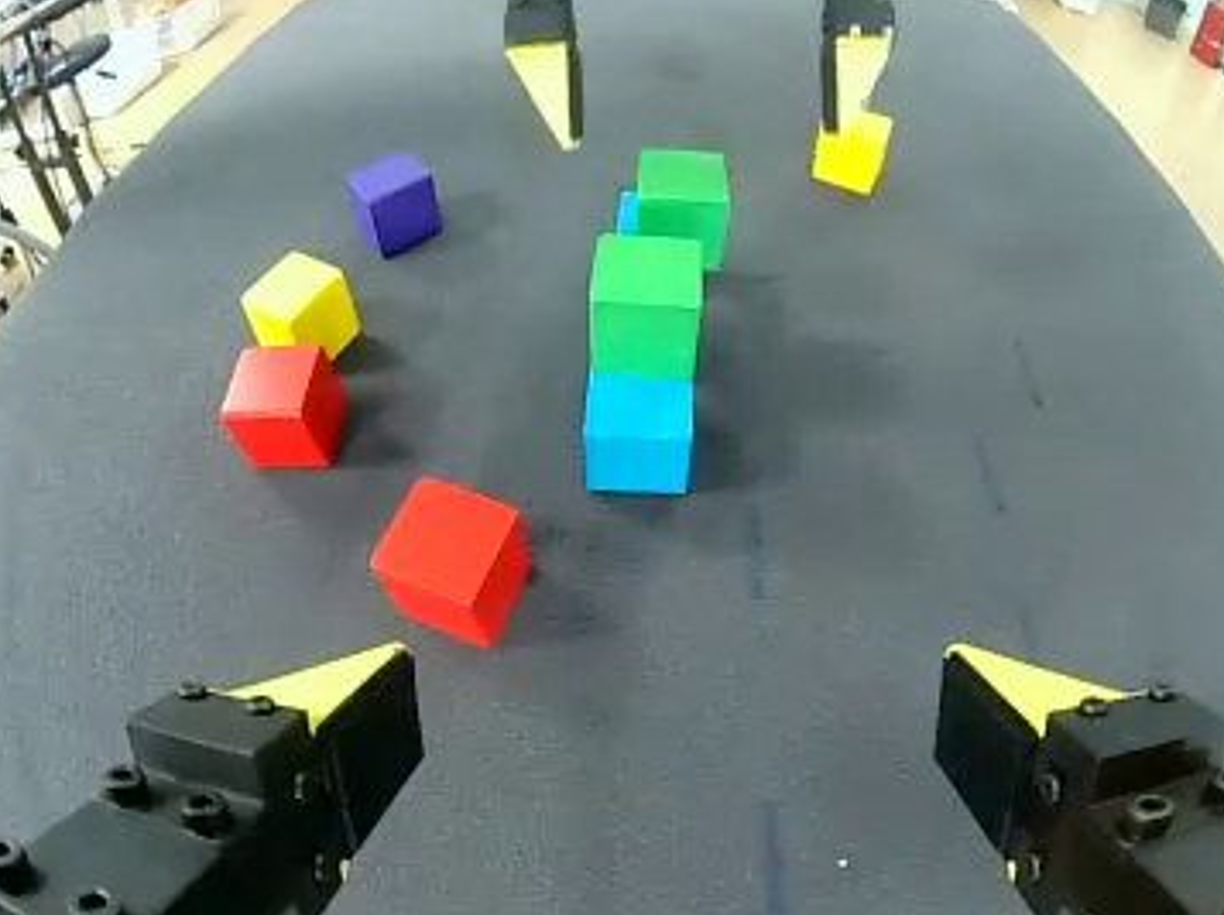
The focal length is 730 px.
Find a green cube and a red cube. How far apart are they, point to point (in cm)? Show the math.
Green cube: pixel (649, 282), depth ≈ 19.2 cm
Red cube: pixel (282, 409), depth ≈ 19.1 cm
Offset in the image plane ≈ 11.7 cm
Depth offset = 19.2 − 19.1 = 0.1 cm
Distance = √(offset in the image plane² + depth offset²) = √(11.7² + 0.1²) = 11.7 cm
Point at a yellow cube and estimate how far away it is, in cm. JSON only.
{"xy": [296, 306], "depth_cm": 21.8}
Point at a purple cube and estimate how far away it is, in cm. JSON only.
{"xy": [396, 197], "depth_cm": 26.8}
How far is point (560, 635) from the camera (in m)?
0.19
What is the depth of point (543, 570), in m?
0.20
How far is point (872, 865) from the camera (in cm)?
15.1
